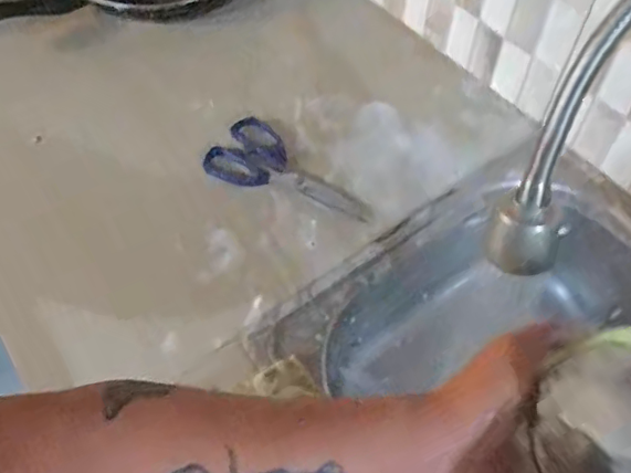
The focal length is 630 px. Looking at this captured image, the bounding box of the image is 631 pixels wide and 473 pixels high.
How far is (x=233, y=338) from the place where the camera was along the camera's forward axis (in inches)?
23.41

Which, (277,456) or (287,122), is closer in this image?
(277,456)

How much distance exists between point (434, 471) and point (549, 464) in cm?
6.4

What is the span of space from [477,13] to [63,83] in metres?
0.582

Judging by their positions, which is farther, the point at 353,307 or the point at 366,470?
the point at 353,307

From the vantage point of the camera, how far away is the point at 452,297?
2.512ft

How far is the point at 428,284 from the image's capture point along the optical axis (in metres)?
0.724

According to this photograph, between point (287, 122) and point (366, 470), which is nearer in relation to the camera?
point (366, 470)

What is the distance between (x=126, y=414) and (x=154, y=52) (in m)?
0.627

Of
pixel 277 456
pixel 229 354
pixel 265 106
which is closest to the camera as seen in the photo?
pixel 277 456

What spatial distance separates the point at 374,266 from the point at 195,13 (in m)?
0.424

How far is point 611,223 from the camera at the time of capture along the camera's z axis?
66.9 cm

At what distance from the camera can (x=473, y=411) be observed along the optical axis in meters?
0.374

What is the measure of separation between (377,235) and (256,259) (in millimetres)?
125

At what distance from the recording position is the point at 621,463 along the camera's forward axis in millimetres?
316

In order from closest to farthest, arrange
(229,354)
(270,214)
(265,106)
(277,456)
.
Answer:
(277,456), (229,354), (270,214), (265,106)

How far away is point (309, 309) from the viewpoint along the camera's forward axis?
1.992ft

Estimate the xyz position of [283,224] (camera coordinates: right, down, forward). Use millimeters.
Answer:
(-33, -12, 652)

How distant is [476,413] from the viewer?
0.374 m

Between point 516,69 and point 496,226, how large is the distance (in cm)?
33.3

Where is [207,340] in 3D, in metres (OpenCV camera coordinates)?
(-0.103, 0.099, 0.592)

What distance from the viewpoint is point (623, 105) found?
609 millimetres

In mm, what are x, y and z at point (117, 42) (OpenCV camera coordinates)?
(-266, -261, 829)
